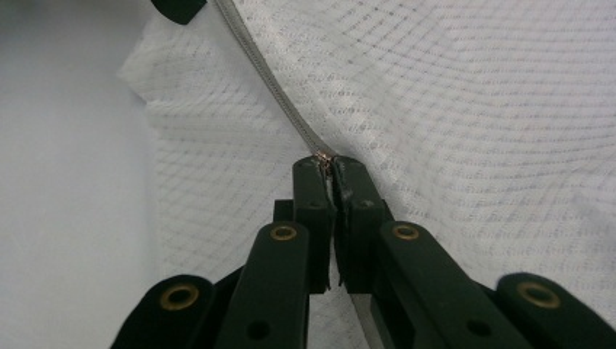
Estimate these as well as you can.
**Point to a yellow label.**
yellow label not visible

**camera to the point at x=544, y=76 distance pls
(in metres)**
0.140

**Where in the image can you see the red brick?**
not visible

